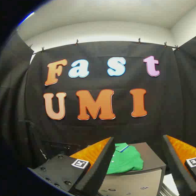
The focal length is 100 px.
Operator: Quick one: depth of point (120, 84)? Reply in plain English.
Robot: It's about 104.5 cm away.
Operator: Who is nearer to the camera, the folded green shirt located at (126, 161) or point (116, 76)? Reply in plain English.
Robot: That's the folded green shirt located at (126, 161).
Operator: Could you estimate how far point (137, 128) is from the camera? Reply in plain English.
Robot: Looks like 94.2 cm.
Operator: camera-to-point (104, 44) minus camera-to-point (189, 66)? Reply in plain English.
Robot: About 40.0 cm further away.
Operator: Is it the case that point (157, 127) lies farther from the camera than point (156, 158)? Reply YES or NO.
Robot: YES
